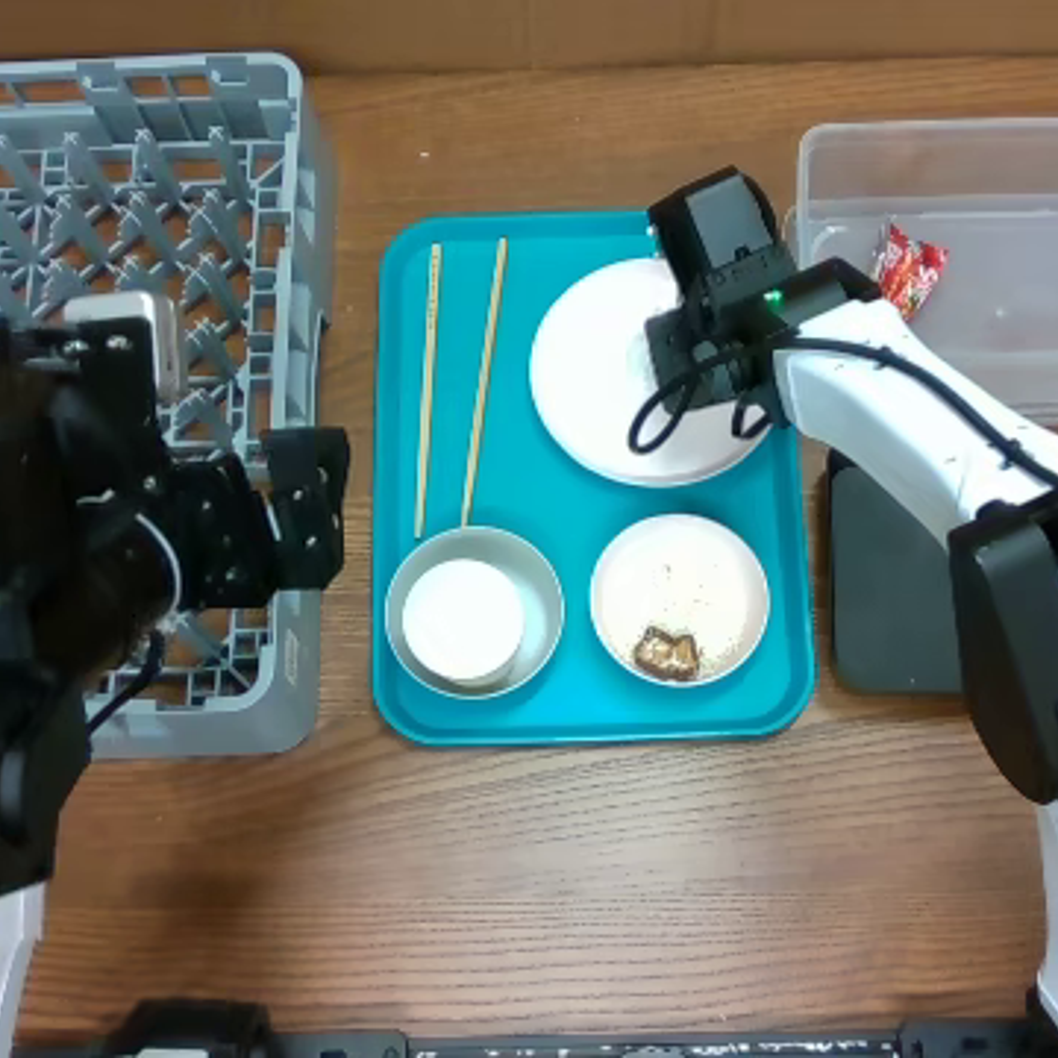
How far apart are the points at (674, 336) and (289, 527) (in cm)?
38.5
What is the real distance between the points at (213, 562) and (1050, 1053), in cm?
49.8
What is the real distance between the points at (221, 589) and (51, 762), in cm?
14.1
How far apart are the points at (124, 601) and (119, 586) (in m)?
0.006
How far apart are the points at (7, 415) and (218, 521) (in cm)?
12.5
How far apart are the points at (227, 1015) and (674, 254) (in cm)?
48.1
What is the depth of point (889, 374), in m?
0.614
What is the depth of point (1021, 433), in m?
0.561
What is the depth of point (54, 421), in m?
0.438
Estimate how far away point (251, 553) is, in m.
0.536
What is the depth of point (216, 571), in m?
0.545
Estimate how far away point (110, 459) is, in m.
0.550
